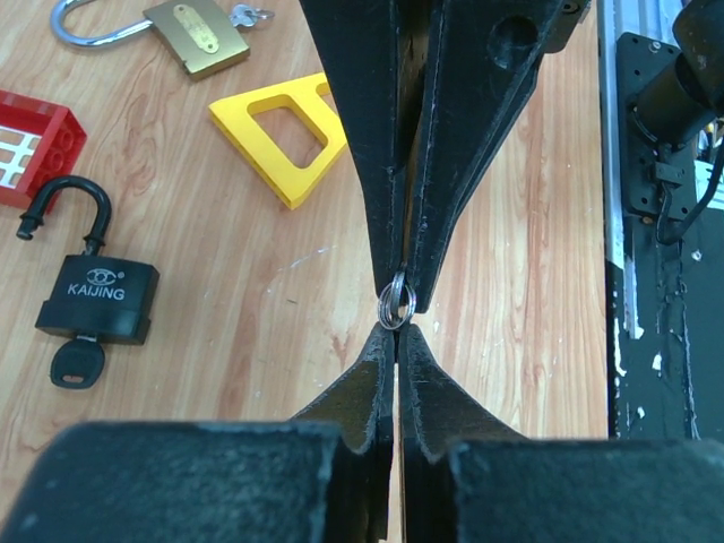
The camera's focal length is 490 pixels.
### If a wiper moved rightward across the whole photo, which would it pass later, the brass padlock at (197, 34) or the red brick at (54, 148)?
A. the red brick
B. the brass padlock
B

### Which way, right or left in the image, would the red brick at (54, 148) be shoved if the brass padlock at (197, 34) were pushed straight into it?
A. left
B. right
A

